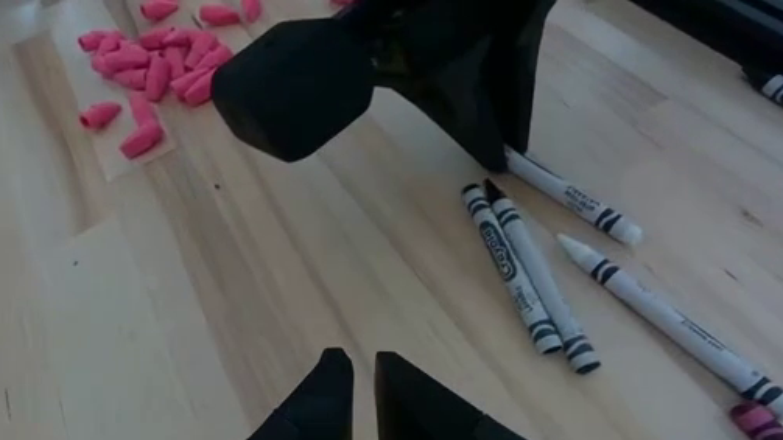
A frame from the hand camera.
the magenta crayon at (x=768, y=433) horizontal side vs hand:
Right.
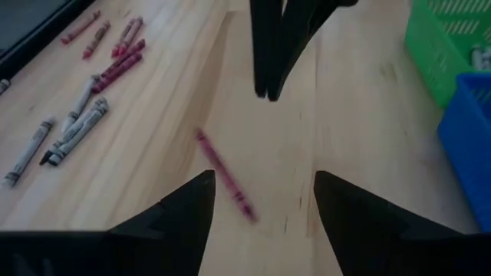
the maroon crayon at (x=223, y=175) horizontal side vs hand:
Left.
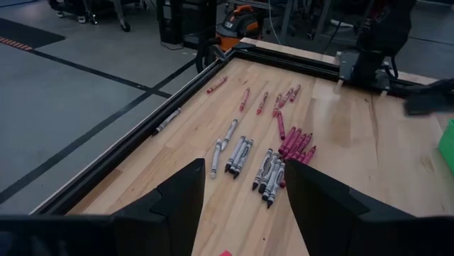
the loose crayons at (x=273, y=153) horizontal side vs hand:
Right.
